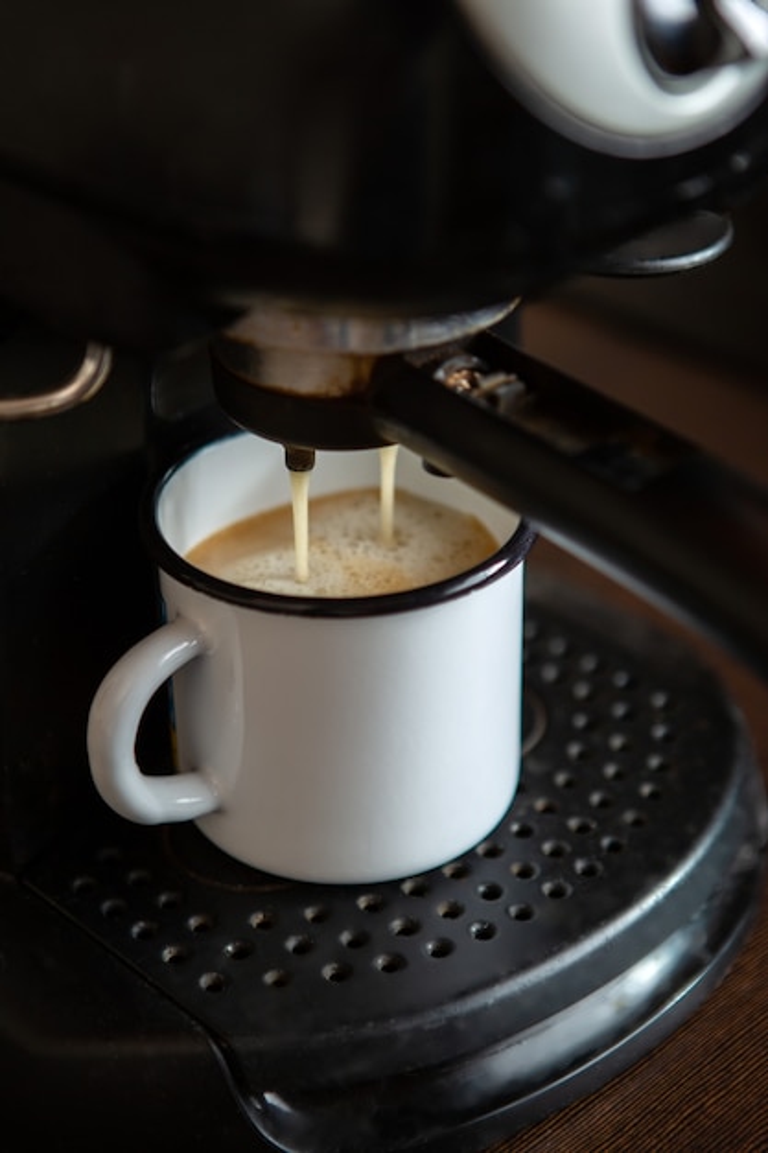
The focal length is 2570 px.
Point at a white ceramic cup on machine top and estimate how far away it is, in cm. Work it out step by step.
Position in the image: (321, 689)
Opposite edges: (166, 616), (516, 778)
Apparent span = √((516 − 166)² + (778 − 616)²) = 386 px
Physical span ≈ 8.6 cm
Depth = focal length × physical span ÷ apparent span = 2570 × 8.6 ÷ 386 = 57.3 cm
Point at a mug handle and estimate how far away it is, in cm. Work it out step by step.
Position in the image: (124, 732)
Opposite edges: (142, 824), (150, 634)
Apparent span = √((150 − 142)² + (824 − 634)²) = 190 px
Physical span ≈ 4.1 cm
Depth = focal length × physical span ÷ apparent span = 2570 × 4.1 ÷ 190 = 55.5 cm
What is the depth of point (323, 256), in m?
0.43
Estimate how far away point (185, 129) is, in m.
0.43
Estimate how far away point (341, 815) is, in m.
0.57
